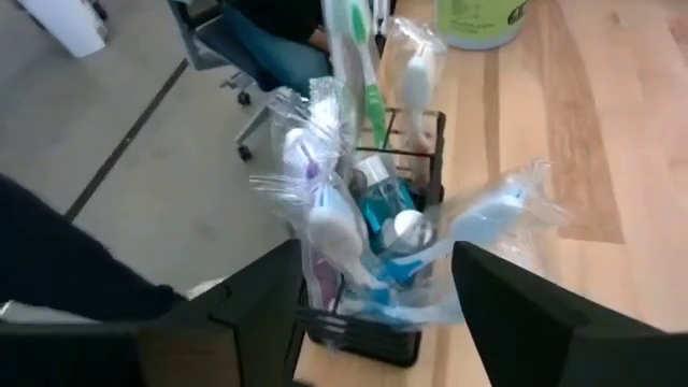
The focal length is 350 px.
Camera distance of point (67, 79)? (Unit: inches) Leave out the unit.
88.2
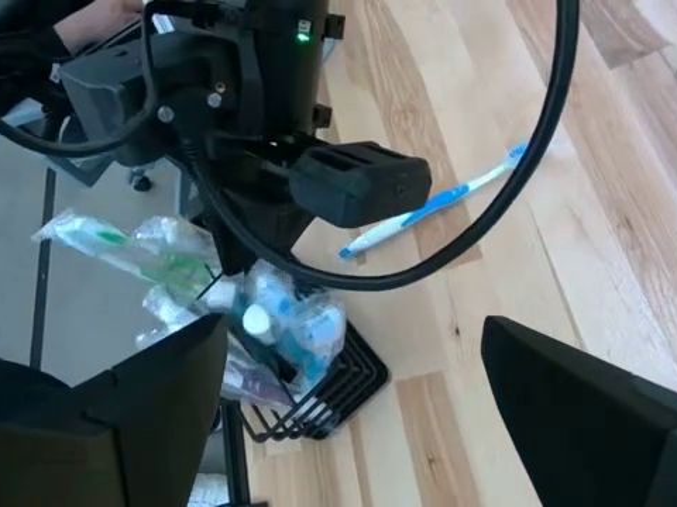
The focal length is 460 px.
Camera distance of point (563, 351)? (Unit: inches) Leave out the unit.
3.4
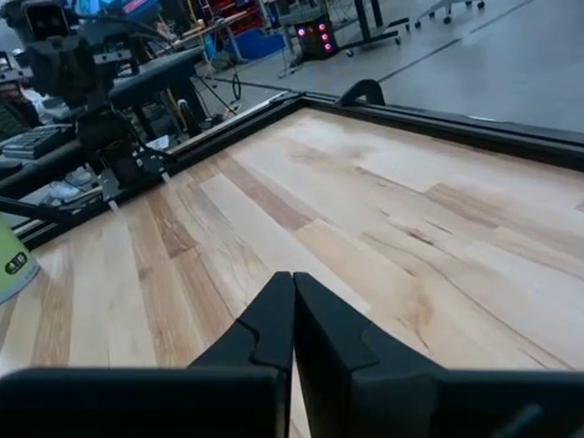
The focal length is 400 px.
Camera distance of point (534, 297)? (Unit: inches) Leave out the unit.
11.1
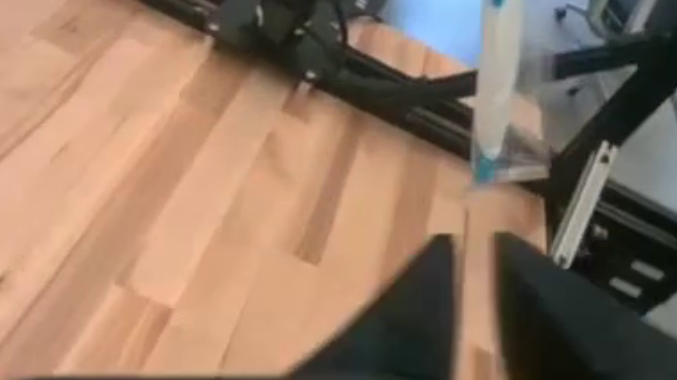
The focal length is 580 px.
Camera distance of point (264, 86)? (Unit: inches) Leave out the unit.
24.0
